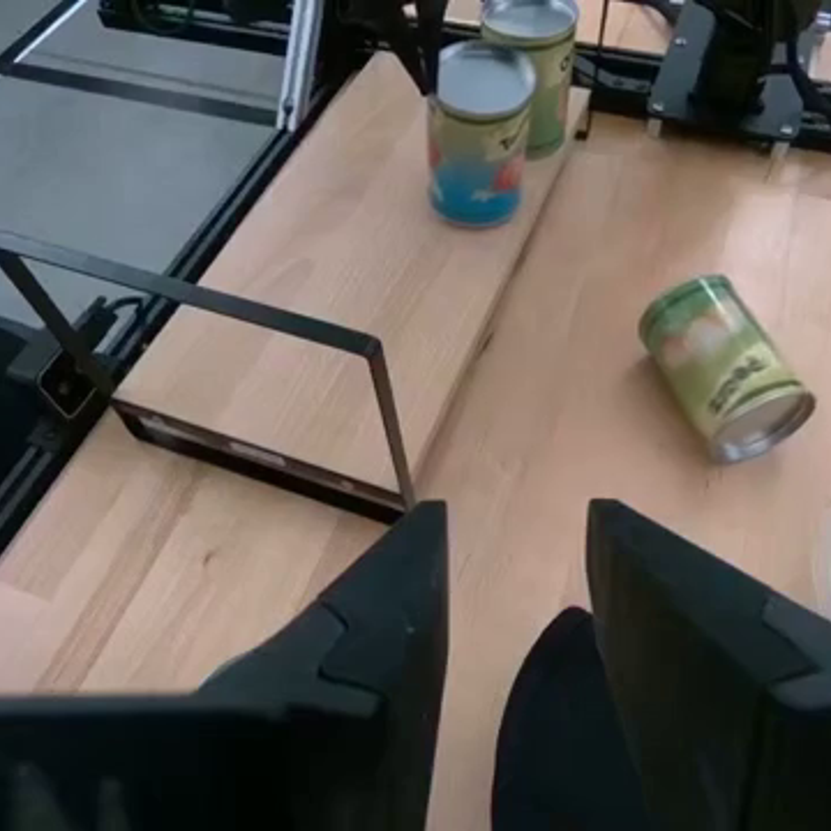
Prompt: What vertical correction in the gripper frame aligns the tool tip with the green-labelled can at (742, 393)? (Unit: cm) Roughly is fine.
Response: The up/down offset of the green-labelled can at (742, 393) from the tool axis, in the gripper's own frame, is 8 cm down.

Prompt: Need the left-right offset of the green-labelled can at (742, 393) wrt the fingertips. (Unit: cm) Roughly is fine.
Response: 15 cm to the right, approximately.

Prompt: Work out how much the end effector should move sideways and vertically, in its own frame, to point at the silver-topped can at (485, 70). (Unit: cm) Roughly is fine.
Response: To line the gripper up with the silver-topped can at (485, 70) in its own frame, it should move 1 cm to the right and 9 cm up.

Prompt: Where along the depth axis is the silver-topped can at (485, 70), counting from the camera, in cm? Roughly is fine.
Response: The silver-topped can at (485, 70) sits about 46 cm away.

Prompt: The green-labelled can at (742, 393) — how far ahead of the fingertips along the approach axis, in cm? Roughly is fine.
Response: About 30 cm along the axis.

